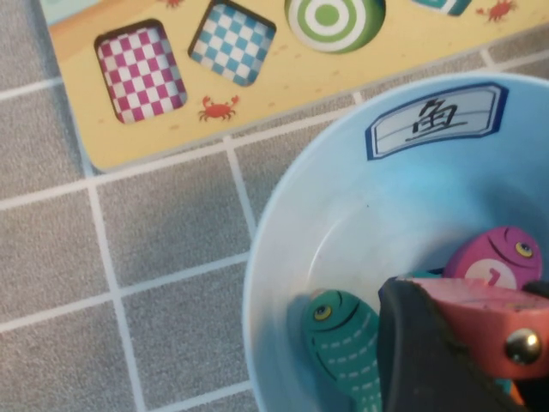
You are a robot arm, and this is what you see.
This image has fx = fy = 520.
range to the spot at pixel <425, 266> (meters) ... 0.168
purple fish visible ... yes
the spot at pixel <256, 135> camera depth (meters) ... 0.179
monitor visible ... no
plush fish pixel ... no plush fish in view
